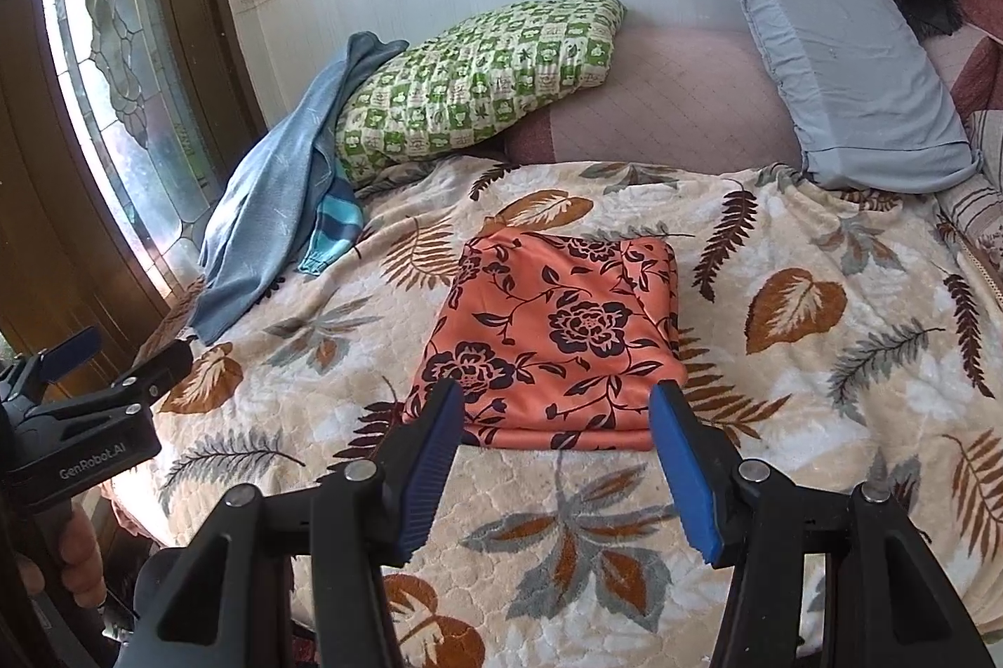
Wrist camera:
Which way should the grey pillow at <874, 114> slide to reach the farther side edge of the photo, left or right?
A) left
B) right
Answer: A)
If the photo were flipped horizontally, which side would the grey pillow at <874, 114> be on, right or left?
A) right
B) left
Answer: B)
